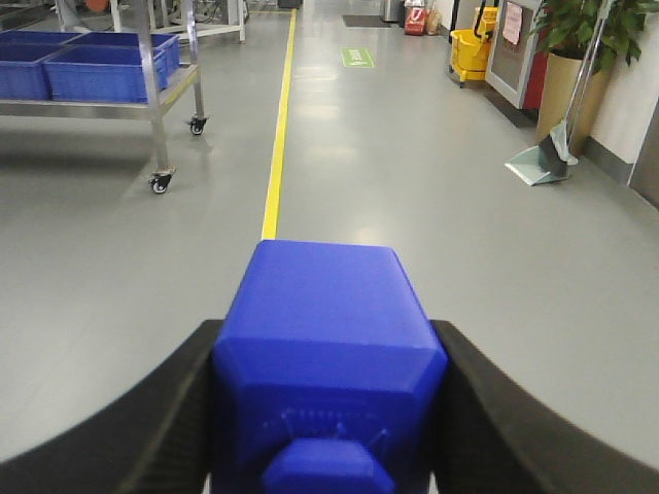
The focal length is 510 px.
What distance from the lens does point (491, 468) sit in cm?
7.4

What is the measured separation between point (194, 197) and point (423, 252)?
1.032 meters

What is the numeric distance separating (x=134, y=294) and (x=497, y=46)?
290.3 centimetres

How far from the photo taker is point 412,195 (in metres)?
2.349

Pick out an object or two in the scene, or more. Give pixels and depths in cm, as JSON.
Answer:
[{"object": "potted plant", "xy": [577, 31], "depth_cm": 245.4}, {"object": "shelf", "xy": [154, 72], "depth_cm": 206.2}]

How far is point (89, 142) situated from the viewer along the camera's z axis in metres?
2.718

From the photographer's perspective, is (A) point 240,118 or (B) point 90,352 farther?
(A) point 240,118

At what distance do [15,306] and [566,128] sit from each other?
2.439 metres

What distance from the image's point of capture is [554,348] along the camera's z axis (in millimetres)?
1534

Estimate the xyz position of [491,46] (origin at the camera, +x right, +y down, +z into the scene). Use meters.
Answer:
(1.131, -1.283, 3.589)

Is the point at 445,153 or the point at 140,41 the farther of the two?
the point at 445,153

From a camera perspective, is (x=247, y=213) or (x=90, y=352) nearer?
(x=90, y=352)

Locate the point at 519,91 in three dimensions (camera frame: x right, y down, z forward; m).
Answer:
(1.154, -0.847, 3.124)

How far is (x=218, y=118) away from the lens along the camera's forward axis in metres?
3.117

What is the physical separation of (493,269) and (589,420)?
2.158ft

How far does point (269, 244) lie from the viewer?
16.8 centimetres

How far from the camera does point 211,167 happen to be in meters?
2.516

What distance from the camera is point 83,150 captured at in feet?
8.614
